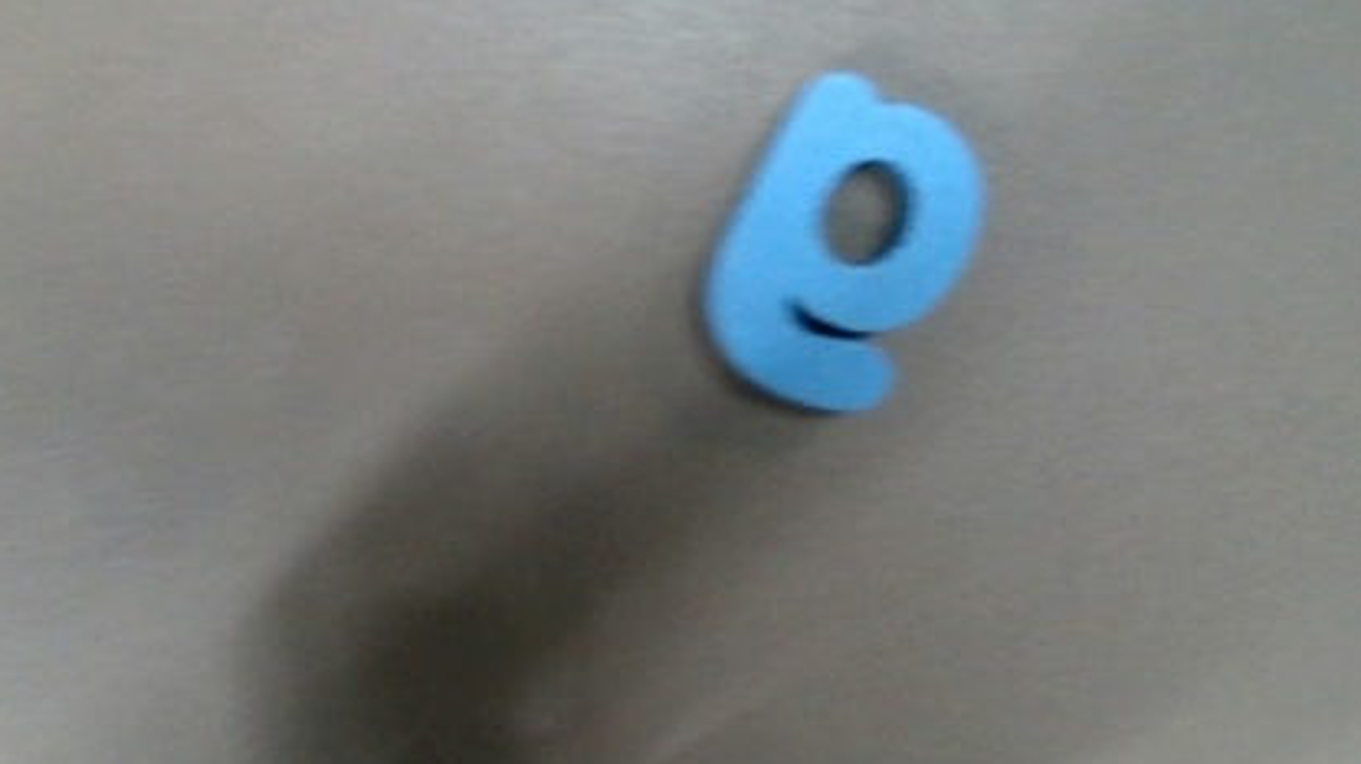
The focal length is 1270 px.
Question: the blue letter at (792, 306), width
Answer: About 2.3 centimetres

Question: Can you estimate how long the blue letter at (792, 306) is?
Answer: About 3.3 centimetres

